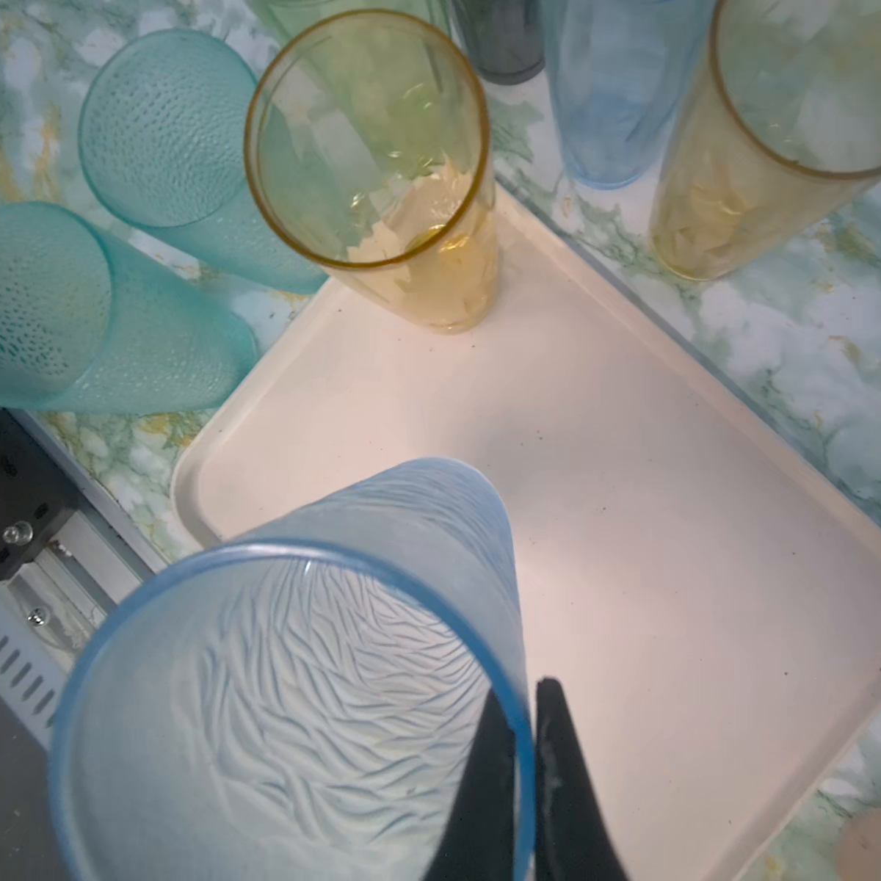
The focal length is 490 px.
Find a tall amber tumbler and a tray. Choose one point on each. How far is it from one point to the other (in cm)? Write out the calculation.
Tall amber tumbler: pixel (830, 53), depth ≈ 18.8 cm
Tray: pixel (727, 613), depth ≈ 28.5 cm
Gap across the image ≈ 23.3 cm
Depth gap = 28.5 - 18.8 = 9.7 cm
Total distance = √(gap across the image² + depth gap²) = √(23.3² + 9.7²) = 25.2 cm
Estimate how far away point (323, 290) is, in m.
0.30
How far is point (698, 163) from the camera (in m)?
0.19
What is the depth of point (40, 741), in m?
0.30
